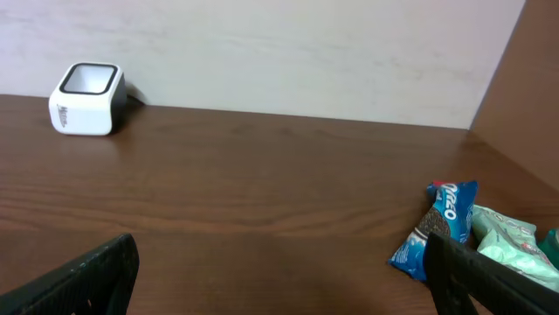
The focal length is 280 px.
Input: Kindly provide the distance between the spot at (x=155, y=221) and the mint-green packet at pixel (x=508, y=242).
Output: roughly 39.6cm
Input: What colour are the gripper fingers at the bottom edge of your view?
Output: They are black.
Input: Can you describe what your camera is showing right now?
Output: I see a brown wood-grain surface against a pale wall, with a white boxy device with a dark panel at the back left, a few shiny packets on the right, and my gripper fingers at the bottom corners.
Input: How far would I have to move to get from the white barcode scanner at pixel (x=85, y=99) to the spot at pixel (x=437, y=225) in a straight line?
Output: roughly 50.6cm
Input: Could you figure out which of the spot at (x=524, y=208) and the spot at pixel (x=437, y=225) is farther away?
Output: the spot at (x=524, y=208)
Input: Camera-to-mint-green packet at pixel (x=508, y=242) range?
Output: roughly 31.1cm
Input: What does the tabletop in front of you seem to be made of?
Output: It seems to be made of wood, or something with a wood-grain finish.
